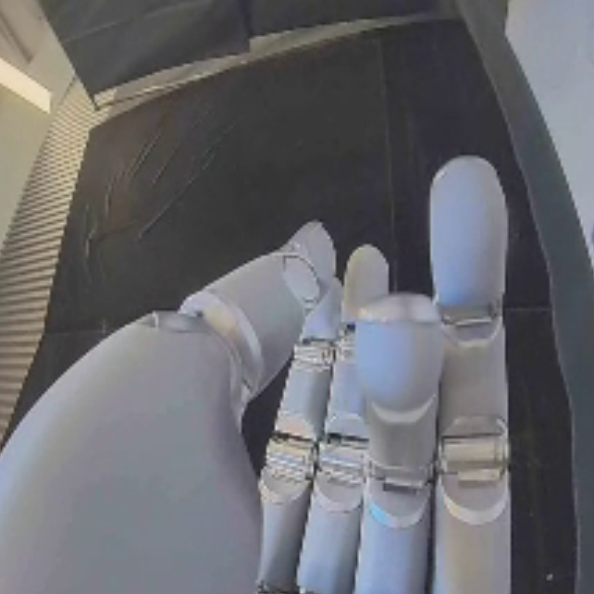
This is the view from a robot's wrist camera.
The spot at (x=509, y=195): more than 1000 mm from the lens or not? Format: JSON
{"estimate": false}
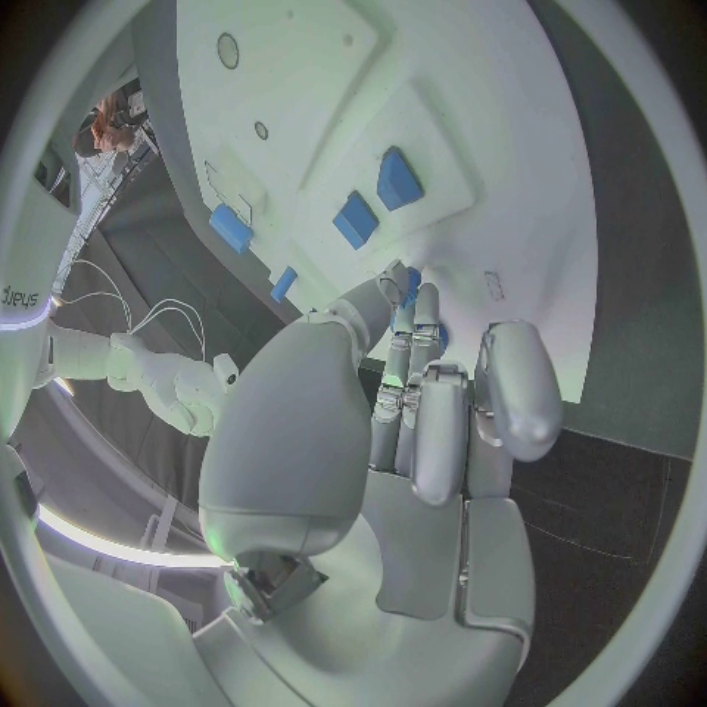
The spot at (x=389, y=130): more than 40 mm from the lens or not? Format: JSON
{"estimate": true}
